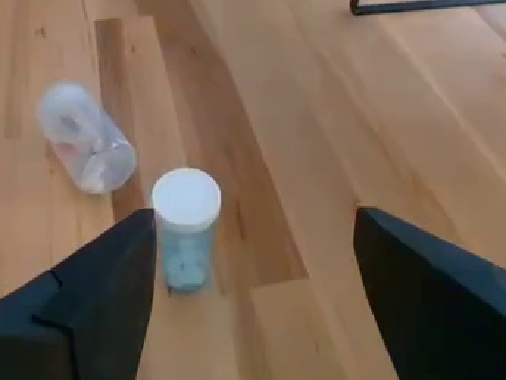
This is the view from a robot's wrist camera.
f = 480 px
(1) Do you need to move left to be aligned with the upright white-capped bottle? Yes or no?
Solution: Yes
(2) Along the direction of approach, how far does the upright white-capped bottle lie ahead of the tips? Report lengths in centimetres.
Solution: 6.2cm
